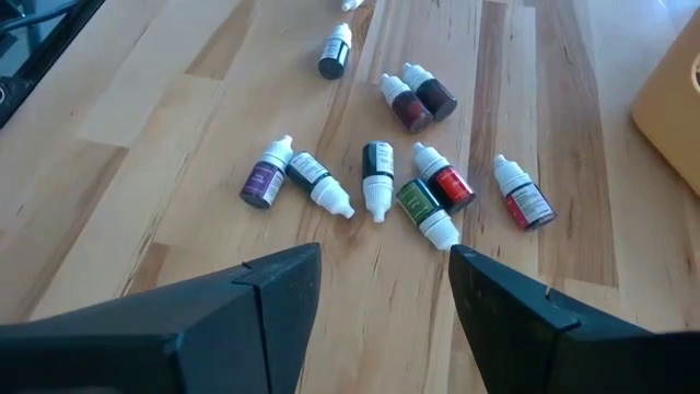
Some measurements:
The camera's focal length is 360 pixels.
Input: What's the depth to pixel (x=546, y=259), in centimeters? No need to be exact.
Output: 20 cm.
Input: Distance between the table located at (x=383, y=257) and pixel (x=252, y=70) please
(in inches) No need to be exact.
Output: 7 in.
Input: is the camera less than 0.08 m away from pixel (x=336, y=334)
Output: Nope.
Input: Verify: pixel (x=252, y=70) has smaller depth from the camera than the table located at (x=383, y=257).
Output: Nope.
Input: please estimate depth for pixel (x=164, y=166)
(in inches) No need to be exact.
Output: 9 in.
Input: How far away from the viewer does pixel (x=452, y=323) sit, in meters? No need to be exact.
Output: 0.19 m.
